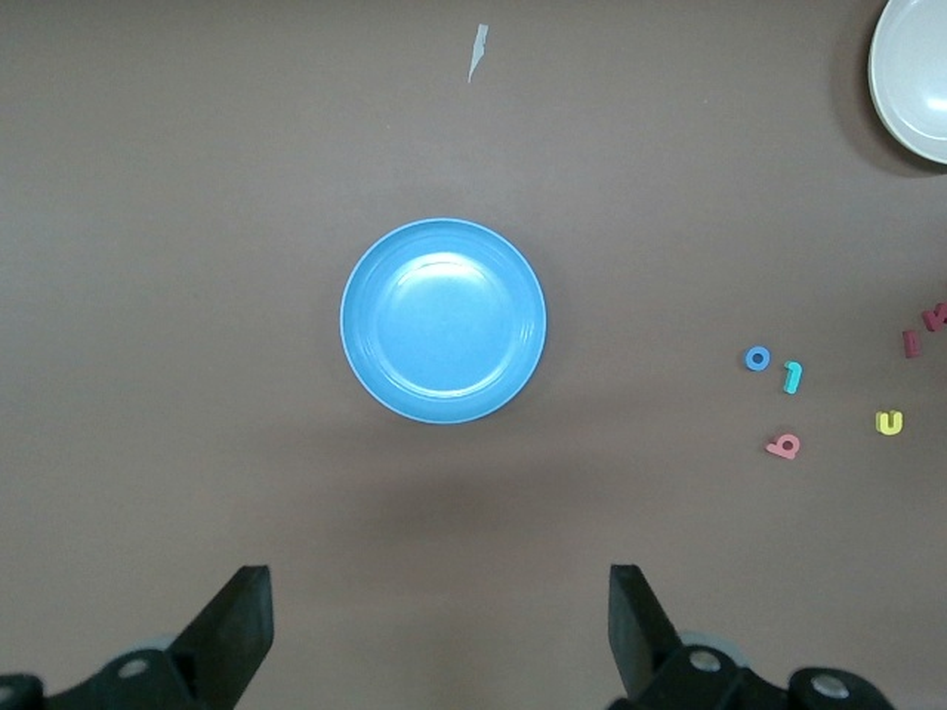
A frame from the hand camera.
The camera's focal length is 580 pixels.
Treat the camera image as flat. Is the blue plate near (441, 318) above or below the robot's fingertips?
Above
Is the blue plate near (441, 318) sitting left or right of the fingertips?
Left
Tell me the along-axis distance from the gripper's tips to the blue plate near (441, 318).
16.3 inches
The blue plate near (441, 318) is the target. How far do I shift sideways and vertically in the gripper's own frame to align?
Left: 1.0 inches; up: 2.7 inches
